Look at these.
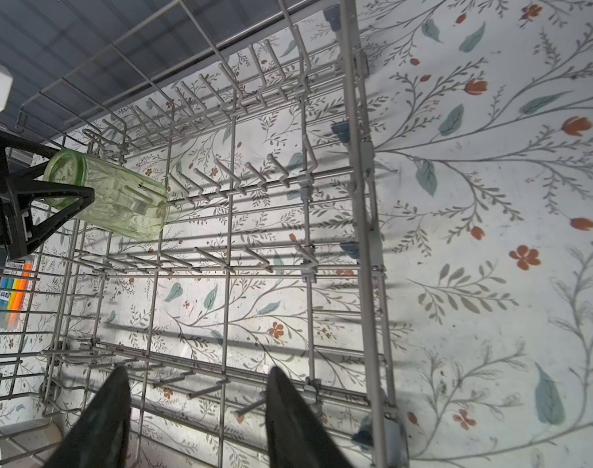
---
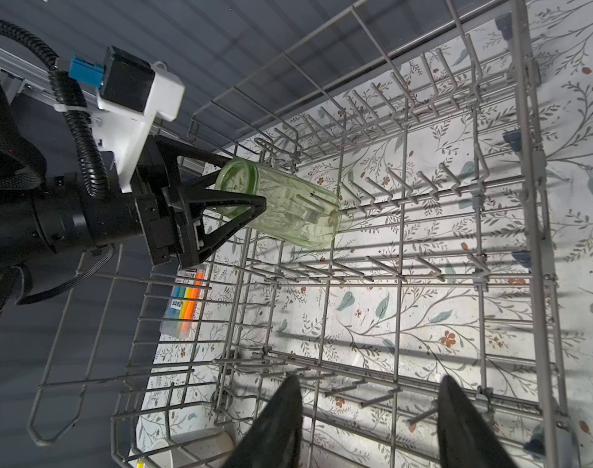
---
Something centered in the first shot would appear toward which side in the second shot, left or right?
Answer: right
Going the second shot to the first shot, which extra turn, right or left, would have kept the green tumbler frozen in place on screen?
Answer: left
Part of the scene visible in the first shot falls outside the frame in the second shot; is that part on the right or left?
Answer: right
